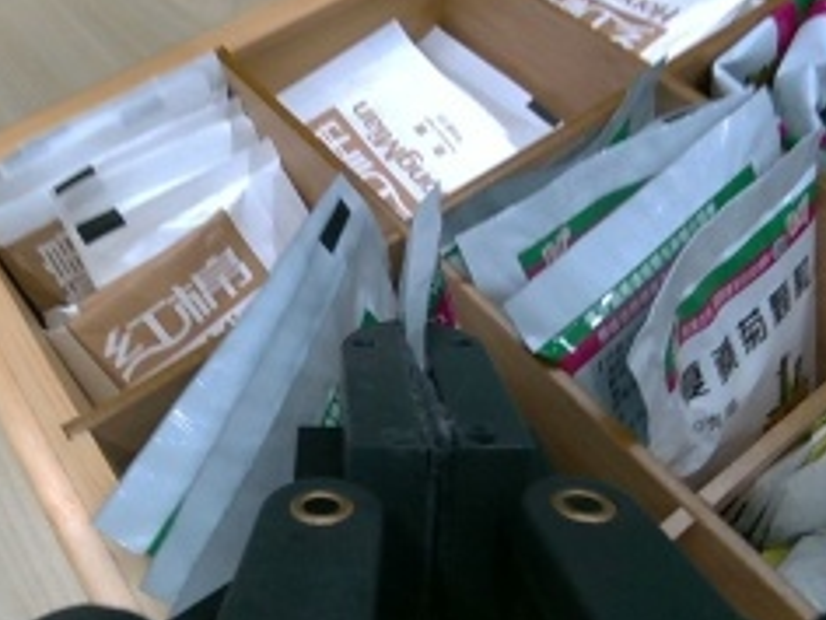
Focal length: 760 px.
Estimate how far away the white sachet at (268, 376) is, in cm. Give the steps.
Physical span ~ 6.5 cm
Edge pixels: (144, 580), (369, 213)
Apparent span = sqrt((369 - 144)**2 + (580 - 213)**2) = 430 px
Depth = focal length * physical span / apparent span = 760 * 6.5 / 430 = 11.5 cm
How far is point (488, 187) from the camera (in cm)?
14.0
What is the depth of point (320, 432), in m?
0.093
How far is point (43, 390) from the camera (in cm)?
13.3
